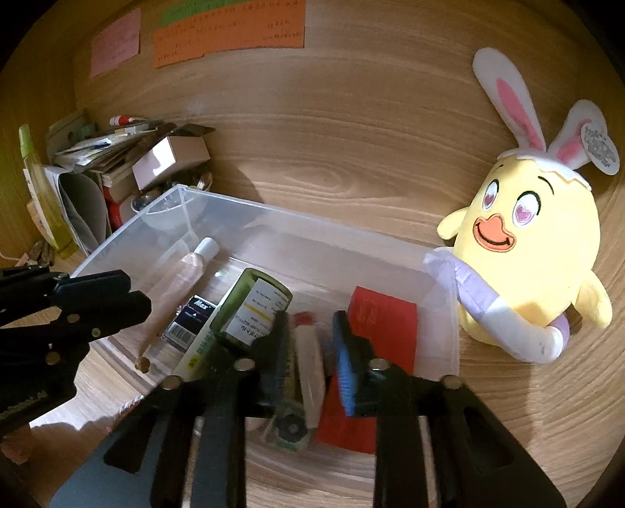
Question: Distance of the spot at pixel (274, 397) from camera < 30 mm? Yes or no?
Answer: no

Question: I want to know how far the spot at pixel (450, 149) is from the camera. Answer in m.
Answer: 0.202

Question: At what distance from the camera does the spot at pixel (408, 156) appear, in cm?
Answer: 22.4

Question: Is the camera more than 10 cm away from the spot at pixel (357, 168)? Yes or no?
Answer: yes

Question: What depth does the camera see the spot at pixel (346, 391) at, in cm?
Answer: 7.5

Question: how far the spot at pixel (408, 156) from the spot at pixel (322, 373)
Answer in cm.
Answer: 22.2

